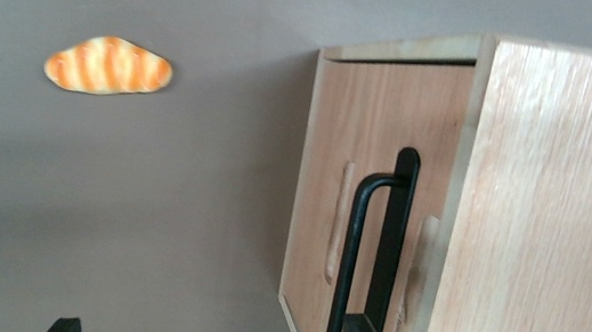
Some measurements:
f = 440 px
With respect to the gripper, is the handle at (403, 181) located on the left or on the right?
Right.
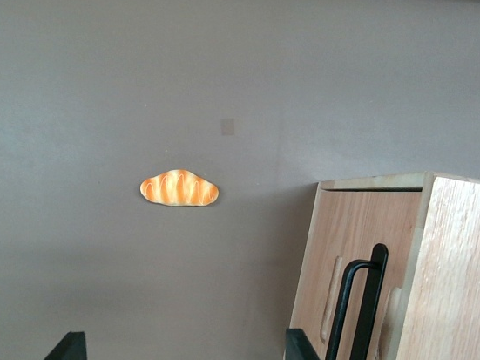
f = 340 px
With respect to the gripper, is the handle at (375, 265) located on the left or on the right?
Right.
